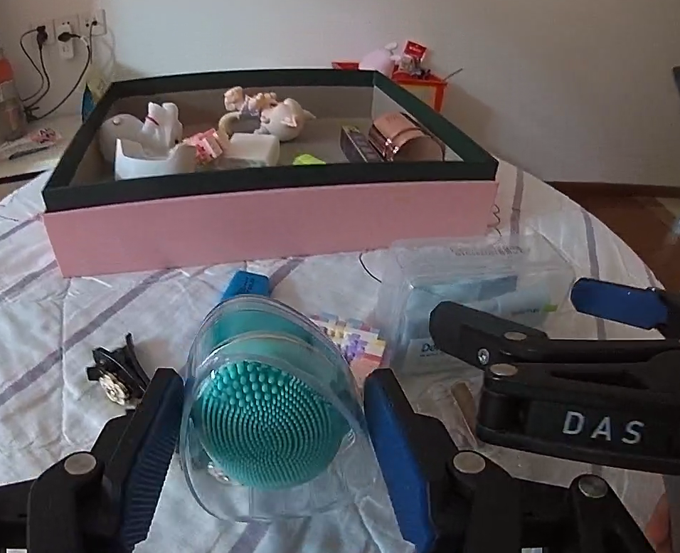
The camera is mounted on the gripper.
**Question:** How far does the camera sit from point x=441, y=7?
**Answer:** 52.6 in

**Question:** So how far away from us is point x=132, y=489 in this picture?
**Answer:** 2.7 in

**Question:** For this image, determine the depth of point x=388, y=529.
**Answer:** 5.7 in

